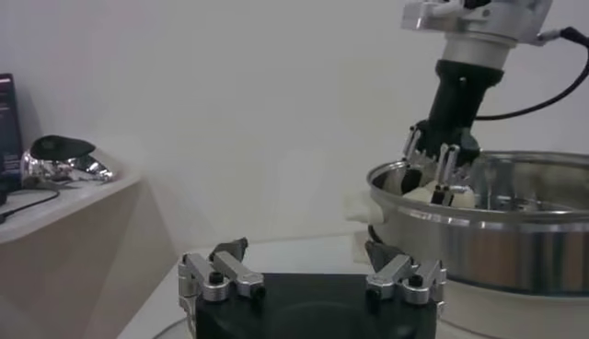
Q1. how far away is point column 110, row 225 from point column 29, row 296
I need it in inches.
A1. 12.7 inches

Q2. Along the viewing direction, how far away is point column 365, row 116? I need it in inches.
A2. 27.2 inches

Q3. Quick check: how far is point column 167, row 285 from point column 148, row 193? I need it in inches.
A3. 9.2 inches

